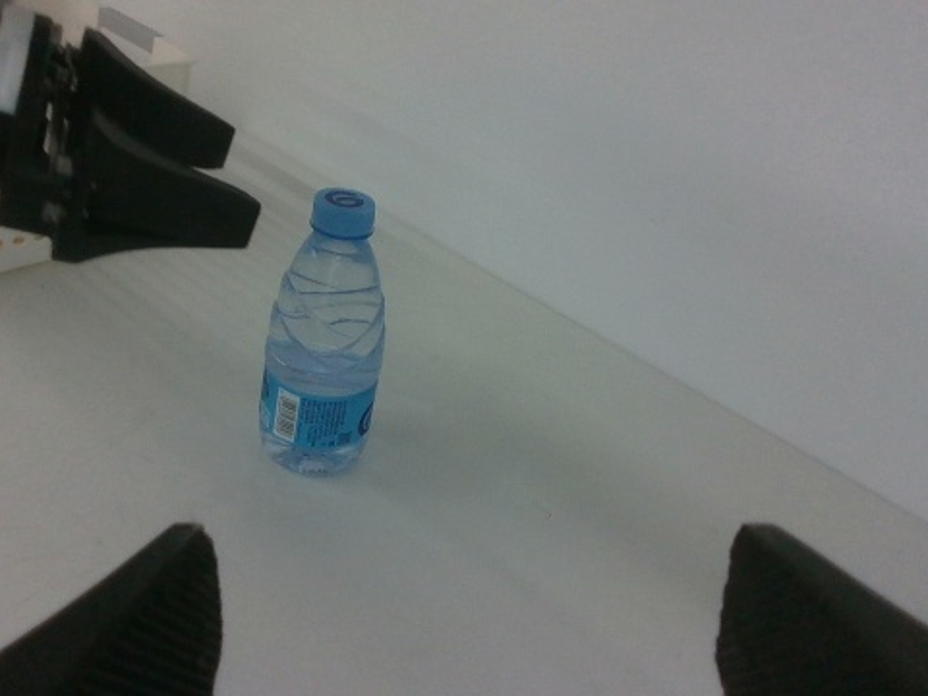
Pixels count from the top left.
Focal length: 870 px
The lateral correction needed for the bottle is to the left.
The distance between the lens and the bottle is 0.44 meters.
